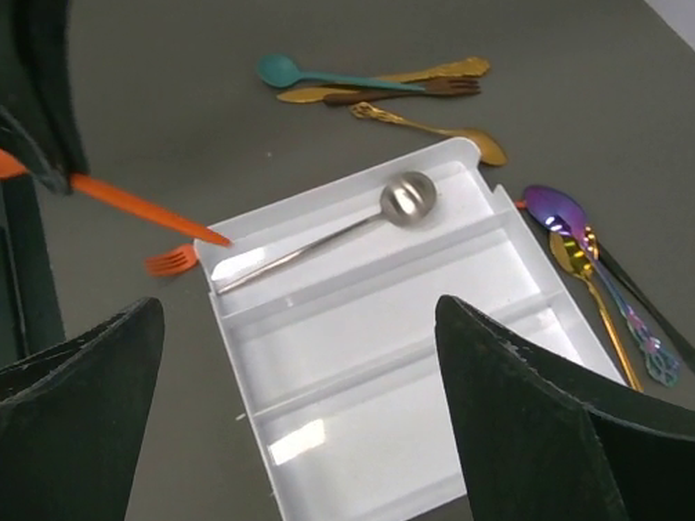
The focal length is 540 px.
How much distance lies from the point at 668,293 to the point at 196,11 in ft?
1.868

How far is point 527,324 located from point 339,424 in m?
0.179

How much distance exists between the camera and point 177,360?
44.7cm

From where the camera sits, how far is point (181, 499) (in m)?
0.405

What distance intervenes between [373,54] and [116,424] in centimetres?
55.0

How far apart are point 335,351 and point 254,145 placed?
0.734 ft

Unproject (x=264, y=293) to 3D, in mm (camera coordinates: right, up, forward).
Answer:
(-73, -29, 471)

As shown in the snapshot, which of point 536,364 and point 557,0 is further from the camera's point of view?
point 557,0

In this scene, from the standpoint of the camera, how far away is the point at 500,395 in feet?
0.341

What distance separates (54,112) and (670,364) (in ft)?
1.562

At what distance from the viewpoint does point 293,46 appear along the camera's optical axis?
591 mm

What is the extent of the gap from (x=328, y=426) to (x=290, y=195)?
0.699ft

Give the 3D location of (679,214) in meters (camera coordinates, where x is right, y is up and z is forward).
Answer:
(0.306, 0.043, 0.515)

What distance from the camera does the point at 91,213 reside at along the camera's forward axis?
500mm

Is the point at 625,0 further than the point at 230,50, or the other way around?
the point at 625,0

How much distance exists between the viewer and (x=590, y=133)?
55.2 centimetres

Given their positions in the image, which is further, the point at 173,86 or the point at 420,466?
the point at 173,86

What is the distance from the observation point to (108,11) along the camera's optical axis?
2.001ft

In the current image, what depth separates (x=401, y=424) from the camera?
1.411 ft

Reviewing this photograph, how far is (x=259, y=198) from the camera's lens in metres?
0.511

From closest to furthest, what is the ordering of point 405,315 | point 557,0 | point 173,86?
point 405,315 → point 173,86 → point 557,0

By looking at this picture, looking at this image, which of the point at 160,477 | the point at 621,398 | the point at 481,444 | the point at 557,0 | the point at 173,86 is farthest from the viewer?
the point at 557,0

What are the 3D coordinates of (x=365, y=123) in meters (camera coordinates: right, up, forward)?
(0.018, 0.140, 0.550)
